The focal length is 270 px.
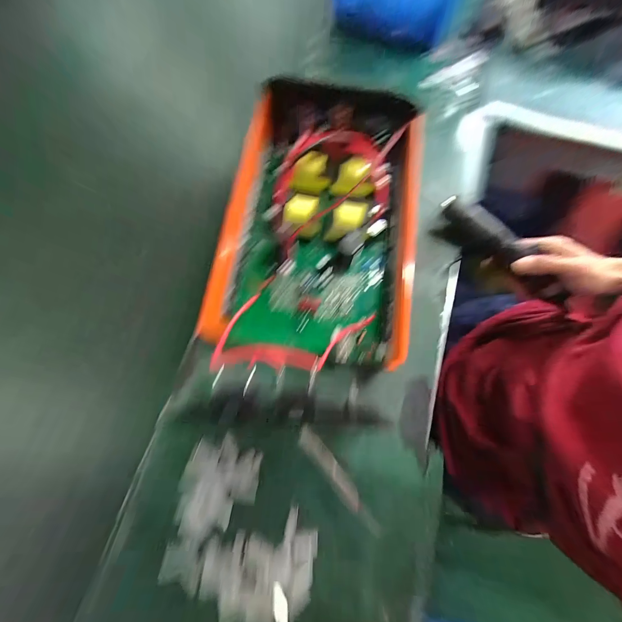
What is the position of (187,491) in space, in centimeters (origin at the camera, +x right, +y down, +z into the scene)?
(-12.1, 17.7, 26.2)

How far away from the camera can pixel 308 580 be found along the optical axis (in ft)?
0.823

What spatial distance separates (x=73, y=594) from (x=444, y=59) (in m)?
1.598

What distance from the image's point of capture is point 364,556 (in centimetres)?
26.3

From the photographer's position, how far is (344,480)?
278 mm

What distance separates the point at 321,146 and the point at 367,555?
434mm

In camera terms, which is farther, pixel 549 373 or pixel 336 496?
pixel 549 373

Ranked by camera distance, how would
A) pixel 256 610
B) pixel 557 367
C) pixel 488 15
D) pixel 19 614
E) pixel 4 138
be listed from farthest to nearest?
1. pixel 19 614
2. pixel 4 138
3. pixel 488 15
4. pixel 557 367
5. pixel 256 610

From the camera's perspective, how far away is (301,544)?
26.4 centimetres

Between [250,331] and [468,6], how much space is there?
582mm

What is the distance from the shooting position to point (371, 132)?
1.075ft

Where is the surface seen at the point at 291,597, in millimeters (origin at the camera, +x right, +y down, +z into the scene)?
(-17, 261, 244)

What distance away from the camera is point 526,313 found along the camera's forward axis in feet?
1.349

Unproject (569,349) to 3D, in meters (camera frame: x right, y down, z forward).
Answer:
(0.297, 0.044, 0.308)

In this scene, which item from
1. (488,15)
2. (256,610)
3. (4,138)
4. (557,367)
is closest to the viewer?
(256,610)

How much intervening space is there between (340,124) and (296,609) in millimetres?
496

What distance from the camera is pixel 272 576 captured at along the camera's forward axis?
0.253 metres

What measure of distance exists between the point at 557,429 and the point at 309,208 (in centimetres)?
38.0

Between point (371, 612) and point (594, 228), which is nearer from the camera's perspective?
point (371, 612)

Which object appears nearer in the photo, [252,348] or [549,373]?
[252,348]

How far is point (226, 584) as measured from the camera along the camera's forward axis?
249 mm

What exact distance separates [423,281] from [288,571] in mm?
343

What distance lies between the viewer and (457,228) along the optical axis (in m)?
0.345
